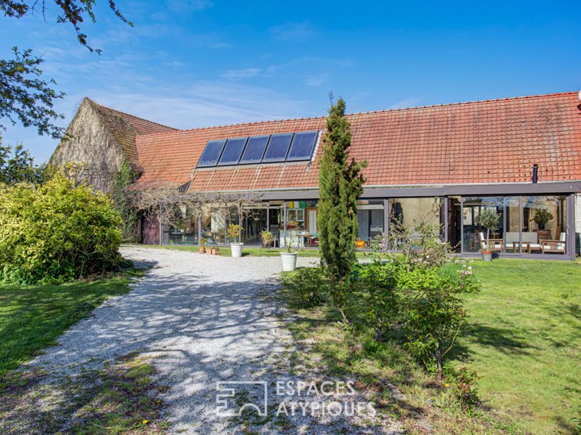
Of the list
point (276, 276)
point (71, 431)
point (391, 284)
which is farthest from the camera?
point (276, 276)

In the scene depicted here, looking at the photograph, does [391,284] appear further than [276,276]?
No

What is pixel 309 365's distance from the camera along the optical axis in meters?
4.94

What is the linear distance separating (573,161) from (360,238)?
912 centimetres

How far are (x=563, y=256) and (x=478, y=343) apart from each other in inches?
474

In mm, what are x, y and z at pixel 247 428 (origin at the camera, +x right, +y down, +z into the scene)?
(-373, 1846, 3592)

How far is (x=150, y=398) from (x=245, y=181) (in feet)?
56.0

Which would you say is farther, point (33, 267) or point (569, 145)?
point (569, 145)

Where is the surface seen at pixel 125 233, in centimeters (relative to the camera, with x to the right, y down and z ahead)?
(-872, 82, 2183)

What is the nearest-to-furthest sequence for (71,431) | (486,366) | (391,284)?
(71,431), (486,366), (391,284)

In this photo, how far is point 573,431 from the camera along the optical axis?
3458 millimetres

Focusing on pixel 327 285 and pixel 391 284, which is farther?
pixel 327 285

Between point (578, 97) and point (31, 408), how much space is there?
22.3 m

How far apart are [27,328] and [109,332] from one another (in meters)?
1.28

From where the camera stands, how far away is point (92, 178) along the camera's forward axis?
24.1 m

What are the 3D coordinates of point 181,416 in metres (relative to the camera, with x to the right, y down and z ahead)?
(-1.00, 1.82, 3.78)

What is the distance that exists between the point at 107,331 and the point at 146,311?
1.21 m

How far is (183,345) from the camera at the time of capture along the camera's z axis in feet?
18.7

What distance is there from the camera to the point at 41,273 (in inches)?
415

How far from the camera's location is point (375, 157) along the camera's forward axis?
65.2 feet

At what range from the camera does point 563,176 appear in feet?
52.9

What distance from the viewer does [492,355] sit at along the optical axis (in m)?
5.26

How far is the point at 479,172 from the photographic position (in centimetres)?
1746
